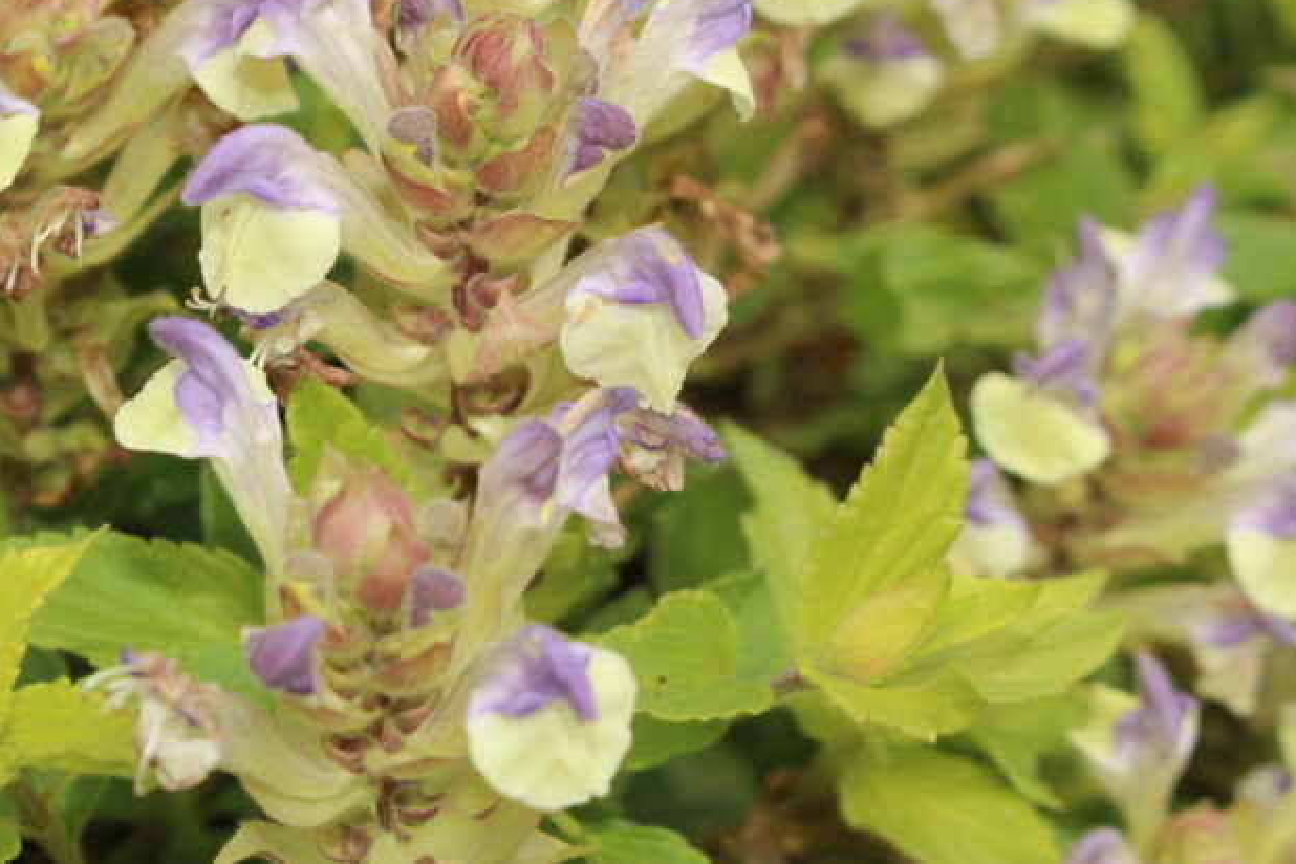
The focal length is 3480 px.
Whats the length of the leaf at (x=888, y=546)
The longest visible dimension of the leaf at (x=888, y=546) is 27 millimeters.
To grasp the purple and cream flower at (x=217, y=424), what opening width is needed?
For the purple and cream flower at (x=217, y=424), the width is 12 millimeters.
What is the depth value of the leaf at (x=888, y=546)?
From the lens, the leaf at (x=888, y=546) is about 299 millimeters away.
